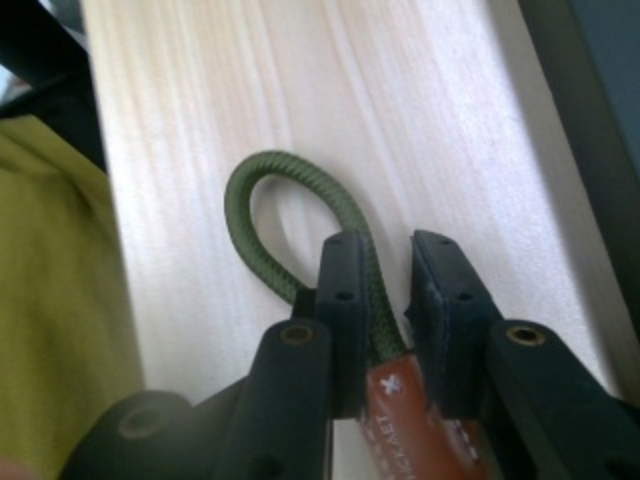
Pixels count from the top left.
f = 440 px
How much greater is the camera distance to the spot at pixel (257, 25) than to the spot at pixel (485, 393)? Roughly 6.8 centimeters farther from the camera.
How much greater is the camera distance to the yellow-green garment at (7, 279) than to the spot at pixel (193, 127)? Roughly 4.3 centimeters farther from the camera.
How much greater is the camera distance to the spot at pixel (635, 51) than to the orange-brown leather tag at (397, 399)? Roughly 2.3 centimeters farther from the camera.
How far is the spot at pixel (353, 71) from me, looking through this camera? The depth is 12.6 centimeters.
